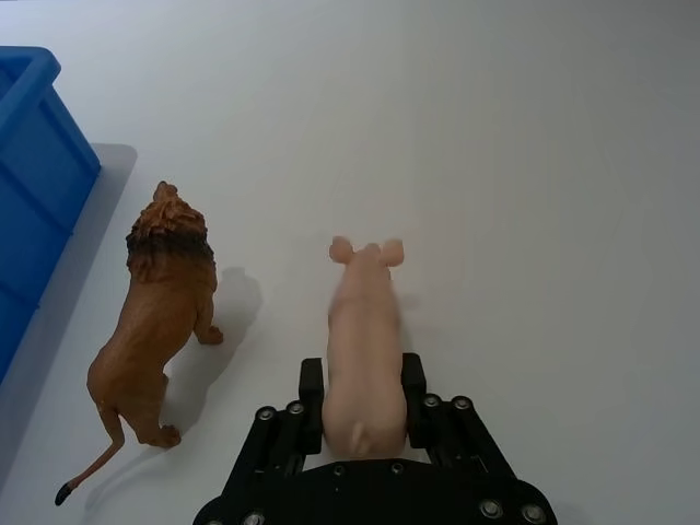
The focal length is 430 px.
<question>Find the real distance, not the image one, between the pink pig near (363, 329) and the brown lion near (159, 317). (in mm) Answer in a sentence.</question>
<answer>The distance separating the pink pig near (363, 329) and the brown lion near (159, 317) is roughly 77 millimetres.</answer>
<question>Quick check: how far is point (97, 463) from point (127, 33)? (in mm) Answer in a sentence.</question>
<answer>Going straight from point (97, 463) to point (127, 33) covers 361 millimetres.</answer>
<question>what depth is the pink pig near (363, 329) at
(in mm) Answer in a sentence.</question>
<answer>Measured from the camera, the pink pig near (363, 329) is 162 millimetres away.</answer>
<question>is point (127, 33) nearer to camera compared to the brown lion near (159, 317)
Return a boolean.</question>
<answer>False</answer>
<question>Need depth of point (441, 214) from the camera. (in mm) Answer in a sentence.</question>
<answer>The distance between the lens and point (441, 214) is 247 millimetres.</answer>
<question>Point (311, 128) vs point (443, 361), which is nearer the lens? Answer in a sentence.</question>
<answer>Of point (311, 128) and point (443, 361), the shallower in depth is point (443, 361).</answer>
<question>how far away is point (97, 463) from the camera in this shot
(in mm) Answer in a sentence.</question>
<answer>Relative to the camera, point (97, 463) sits at a depth of 165 millimetres.</answer>
